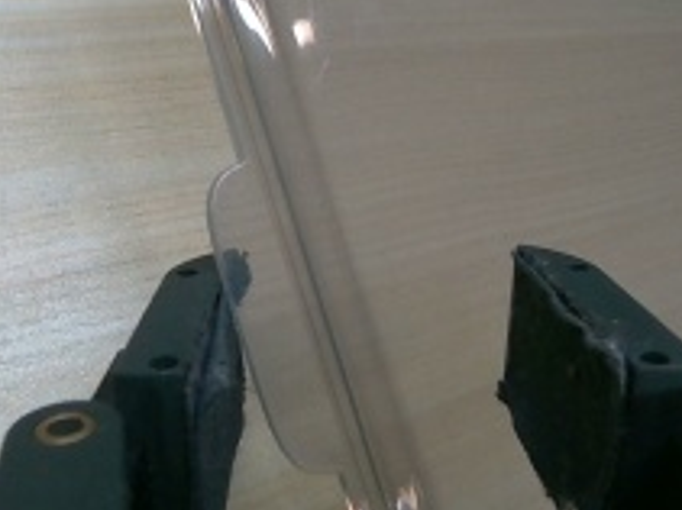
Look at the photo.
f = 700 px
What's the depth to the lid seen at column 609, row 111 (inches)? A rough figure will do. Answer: 8 inches.
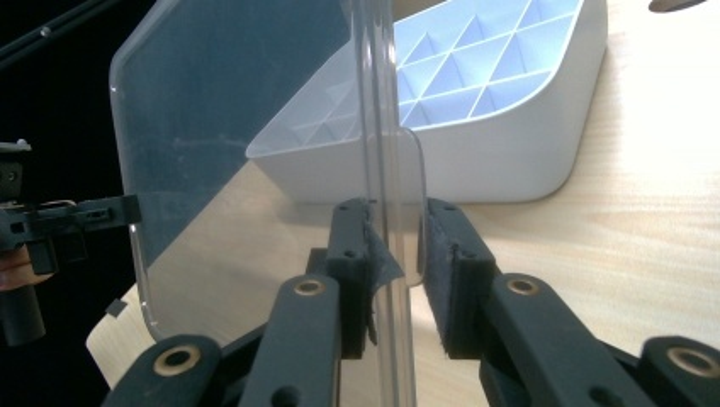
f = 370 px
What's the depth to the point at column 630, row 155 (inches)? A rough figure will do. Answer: 9 inches.
